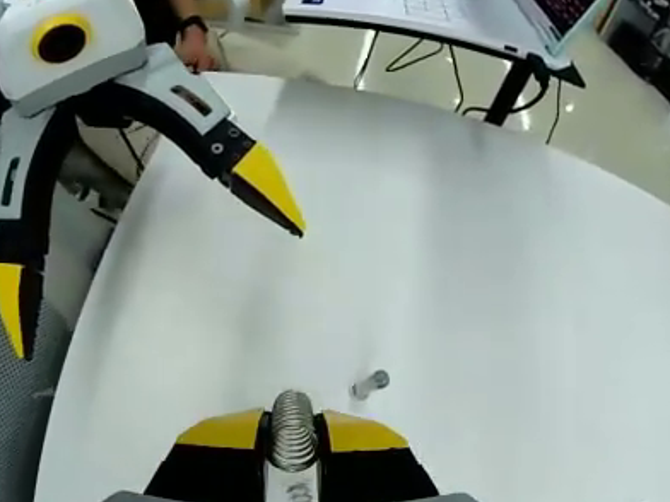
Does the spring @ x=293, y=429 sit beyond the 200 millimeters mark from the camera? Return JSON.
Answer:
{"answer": false}
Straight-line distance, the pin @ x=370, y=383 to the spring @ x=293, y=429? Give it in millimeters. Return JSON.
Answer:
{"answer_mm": 108}
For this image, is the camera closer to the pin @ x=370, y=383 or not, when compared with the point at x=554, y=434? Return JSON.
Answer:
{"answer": true}
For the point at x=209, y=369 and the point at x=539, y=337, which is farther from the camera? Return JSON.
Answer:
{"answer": "point at x=539, y=337"}
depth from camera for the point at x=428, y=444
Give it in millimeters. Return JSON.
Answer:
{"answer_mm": 238}
